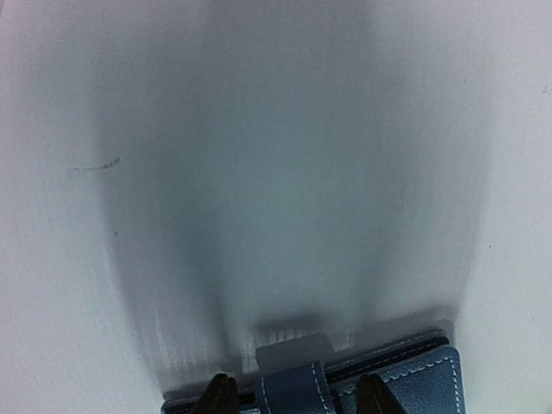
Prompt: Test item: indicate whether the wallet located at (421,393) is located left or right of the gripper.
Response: Right.

